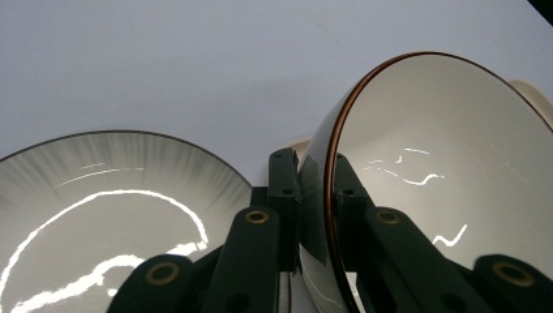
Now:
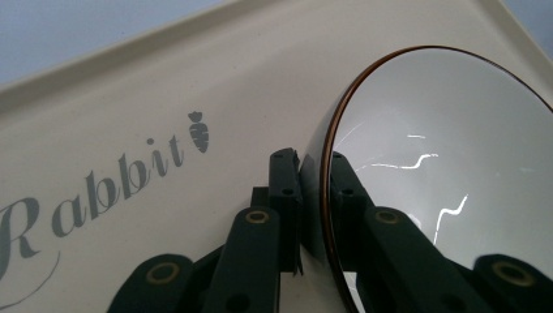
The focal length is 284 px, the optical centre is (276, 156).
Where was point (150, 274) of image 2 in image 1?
on the gripper
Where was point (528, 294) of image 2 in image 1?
on the gripper
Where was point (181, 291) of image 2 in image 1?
on the gripper
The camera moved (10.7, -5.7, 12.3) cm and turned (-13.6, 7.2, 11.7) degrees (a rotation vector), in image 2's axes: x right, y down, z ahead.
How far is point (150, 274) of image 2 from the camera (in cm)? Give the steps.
Match in image 1: it moves with the camera, so can't triangulate
Depth by eye ≈ 5.7 cm
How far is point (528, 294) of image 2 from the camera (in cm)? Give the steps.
Match in image 1: it moves with the camera, so can't triangulate
Depth by eye ≈ 5.0 cm
